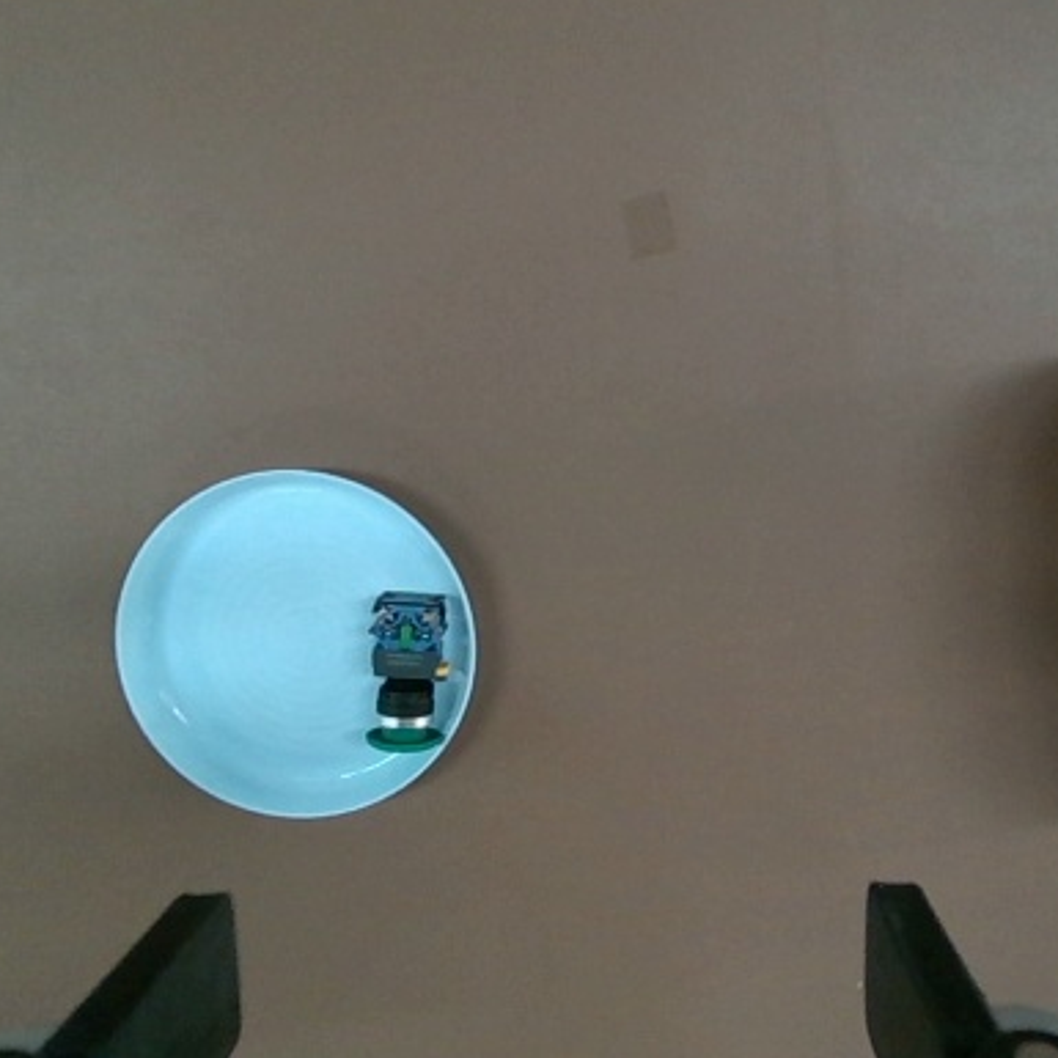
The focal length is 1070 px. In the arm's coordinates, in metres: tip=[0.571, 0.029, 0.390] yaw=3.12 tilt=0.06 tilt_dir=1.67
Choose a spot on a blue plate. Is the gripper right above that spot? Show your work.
Blue plate: at (232, 630)
Where the gripper would land: (599, 510)
Offset right in the image: about -0.195 m
Offset up in the image: about -0.060 m
Image right, in the arm's axes = (cos(yaw), sin(yaw)) = (cos(3.12), sin(3.12)) = (-1.000, 0.022)
Image up, in the arm's axes = (-sin(yaw), cos(yaw)) = (-0.022, -1.000)
Move = offset right * image right + offset up * image up = -0.195 * (-1.000, 0.022) + (-0.060) * (-0.022, -1.000) = (0.196, 0.056) m
Target = tip + move = (0.571, 0.029) + (0.196, 0.056) = (0.767, 0.085) m
Distance to move = sqrt(0.196^2 + 0.056^2) = 0.204 m
Lined up (within 0.02 m)? 0.204 >= 0.02, so no
